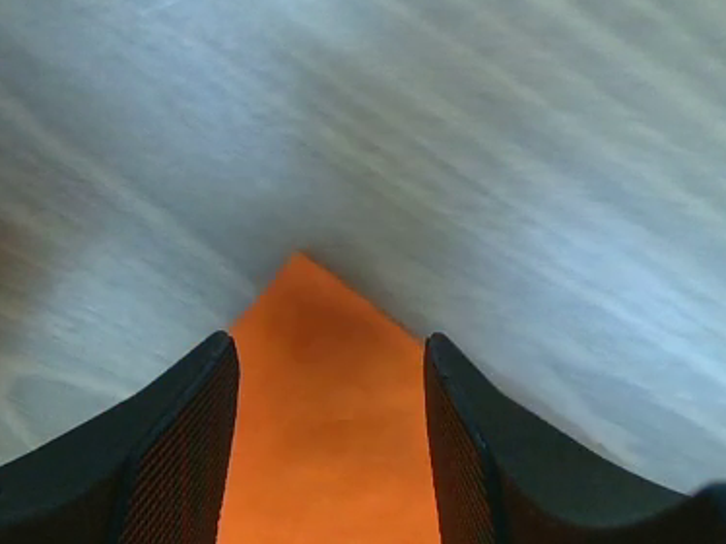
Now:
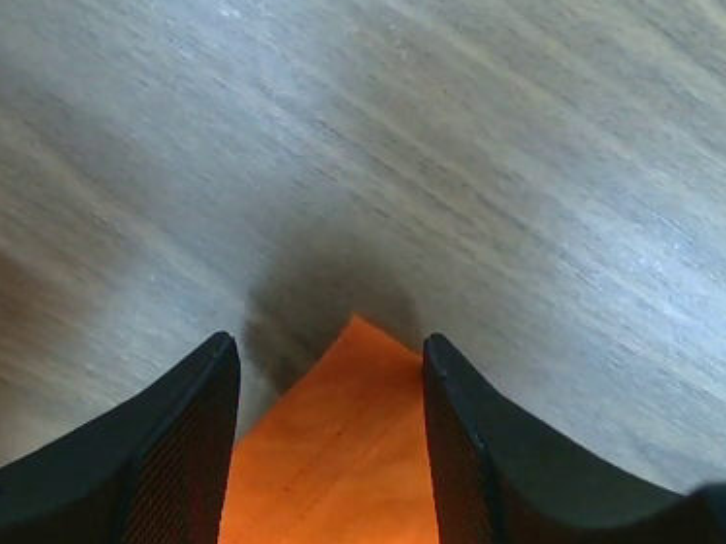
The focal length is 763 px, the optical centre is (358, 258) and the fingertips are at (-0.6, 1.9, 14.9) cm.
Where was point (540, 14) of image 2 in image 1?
out of view
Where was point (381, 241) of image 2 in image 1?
[322, 182]
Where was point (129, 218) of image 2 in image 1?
[90, 164]
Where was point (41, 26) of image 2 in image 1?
out of view
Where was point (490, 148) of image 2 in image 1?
[416, 97]
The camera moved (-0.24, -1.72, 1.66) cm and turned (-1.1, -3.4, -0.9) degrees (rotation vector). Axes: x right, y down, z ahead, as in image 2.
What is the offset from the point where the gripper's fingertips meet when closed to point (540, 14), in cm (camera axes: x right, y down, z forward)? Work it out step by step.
Same point in image 1: out of view, so can't triangulate
Estimated depth ≈ 14.3 cm
Right of the camera = (x - centre x) · depth / focal length = (540 - 358) · 14.3 / 763 = 3.4 cm
Down from the camera = (y - centre y) · depth / focal length = (14 - 258) · 14.3 / 763 = -4.6 cm
From the fingertips = (right, down, depth) - fingertips = (3.4, -4.6, 14.3) - (-0.6, 1.9, 14.9) = (4.0, -6.5, -0.6) cm
Between the fingers? no
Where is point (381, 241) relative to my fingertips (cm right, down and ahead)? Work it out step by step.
Same point in image 1: (322, 182)
Lens distortion: small
Without the rotation = (322, 182) rotated by (1.1, 3.4, 0.9) degrees = (369, 167)
Shift in y = 167 - 241 = -74 px
Pixels from centre = 167 - 258 = -91 px
Depth = (focal length · move down - pixels from centre · move ahead) / shift = (763 · (-1.72) - (-91) · 1.66) / (-74) = (-1312.36 - (-151.06)) / (-74) = -1161.3 / (-74) = 15.7 cm
Right of the camera = (x - centre x) · depth / focal length = (381 - 358) · 15.7 / 763 = 0.5 cm
Down from the camera = (y - centre y) · depth / focal length = (241 - 258) · 15.7 / 763 = -0.3 cm
From the fingertips = (right, down, depth) - fingertips = (0.5, -0.3, 15.7) - (-0.6, 1.9, 14.9) = (1.1, -2.2, 0.8) cm
Between the fingers? no
